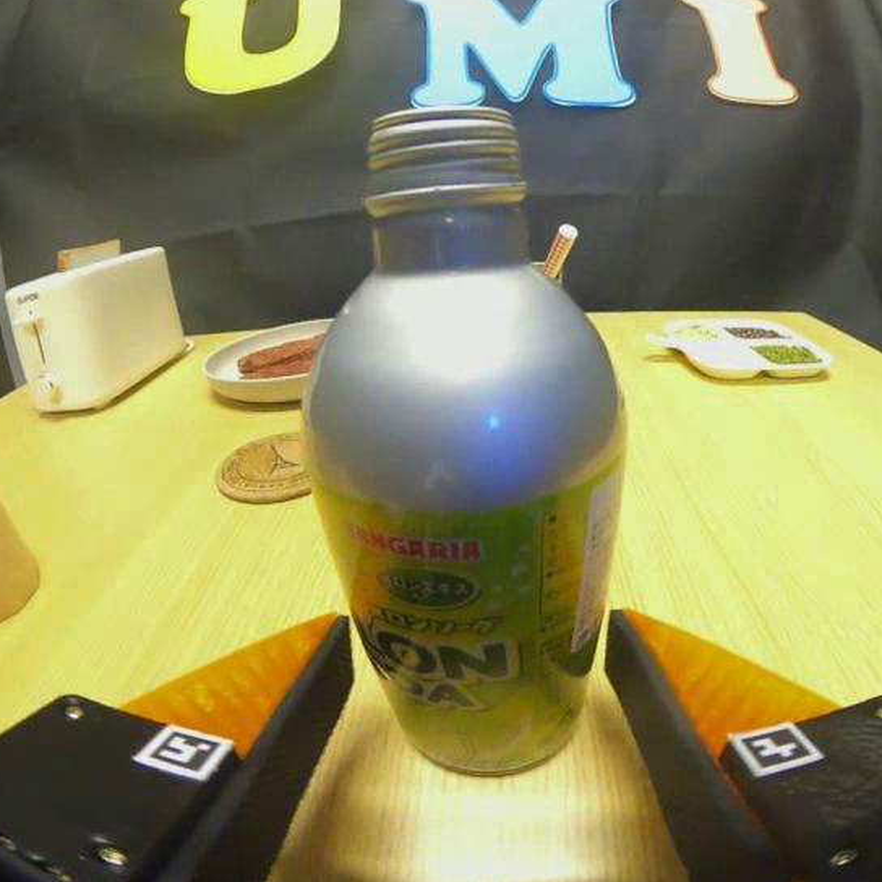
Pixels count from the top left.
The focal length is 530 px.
Along the camera's viewing axis, the white divided tray is 47.3 cm out.
Along the camera's viewing axis, the round brown coaster is 33.5 cm out.
Along the camera's viewing axis, the wooden table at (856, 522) is 24.1 cm out.
Along the camera's viewing axis, the white toaster is 46.2 cm out.
Along the camera's viewing axis, the silver bottle is 8.6 cm out.
The span of the silver bottle from edge to edge is 6.0 cm.
Measured in 3D, the distance from the silver bottle at (462, 458) to the white toaster at (94, 326) is 57.7 cm.
The straight-line distance between the white divided tray at (741, 347) and the wooden table is 27.7 cm.
